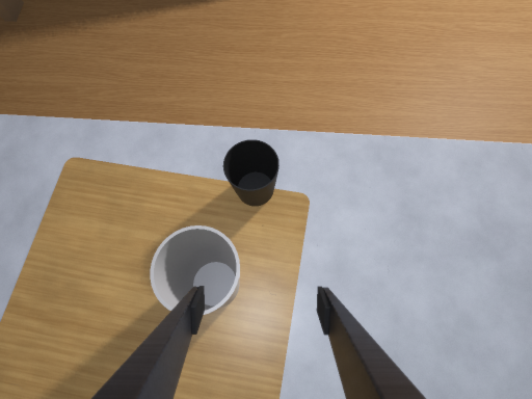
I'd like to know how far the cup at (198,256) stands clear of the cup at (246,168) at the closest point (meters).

0.06

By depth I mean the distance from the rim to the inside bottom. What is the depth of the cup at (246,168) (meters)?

0.07

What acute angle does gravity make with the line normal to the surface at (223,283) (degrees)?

0

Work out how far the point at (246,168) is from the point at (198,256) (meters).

0.12

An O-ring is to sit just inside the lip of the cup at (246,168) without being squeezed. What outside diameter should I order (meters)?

0.06

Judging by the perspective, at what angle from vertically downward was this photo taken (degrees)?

20

